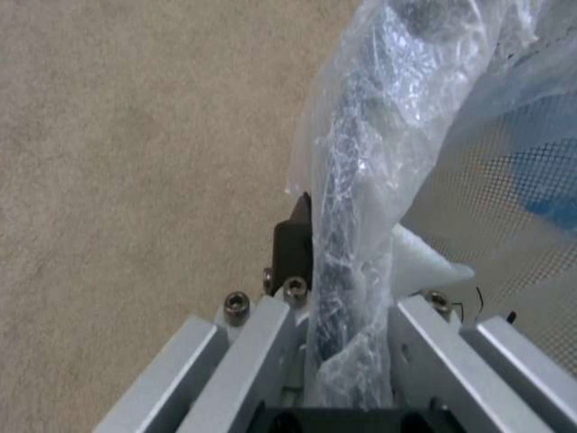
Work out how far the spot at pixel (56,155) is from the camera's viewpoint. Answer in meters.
About 0.433 m.
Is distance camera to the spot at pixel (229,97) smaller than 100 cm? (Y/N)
Y
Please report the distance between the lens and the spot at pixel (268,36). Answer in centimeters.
The spot at pixel (268,36) sits about 61.3 cm away.
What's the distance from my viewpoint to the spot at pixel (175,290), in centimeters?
That's 41.2 cm.
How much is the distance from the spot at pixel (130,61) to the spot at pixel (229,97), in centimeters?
They're about 18.2 cm apart.
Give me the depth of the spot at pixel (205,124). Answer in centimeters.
About 51.1 cm.
